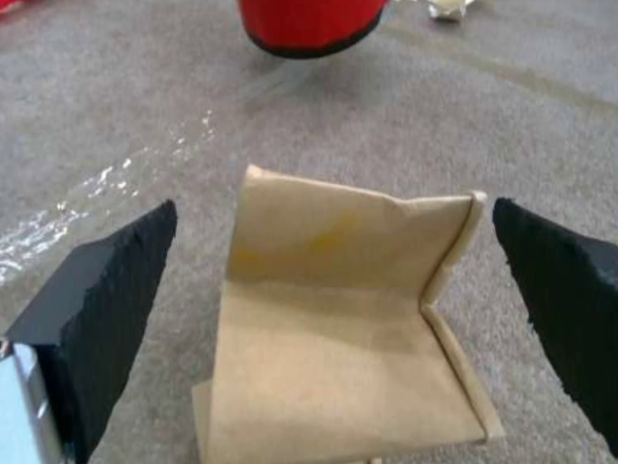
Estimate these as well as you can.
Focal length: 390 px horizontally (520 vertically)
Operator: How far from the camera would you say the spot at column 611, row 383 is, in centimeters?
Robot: 8.1cm.
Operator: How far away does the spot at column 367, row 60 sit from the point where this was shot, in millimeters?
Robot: 462mm.
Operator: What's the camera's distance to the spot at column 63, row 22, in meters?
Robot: 0.493m.
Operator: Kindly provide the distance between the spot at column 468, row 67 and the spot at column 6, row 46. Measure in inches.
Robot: 21.5in.
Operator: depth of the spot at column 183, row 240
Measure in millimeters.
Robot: 248mm.
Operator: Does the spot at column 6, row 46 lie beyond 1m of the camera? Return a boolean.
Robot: False
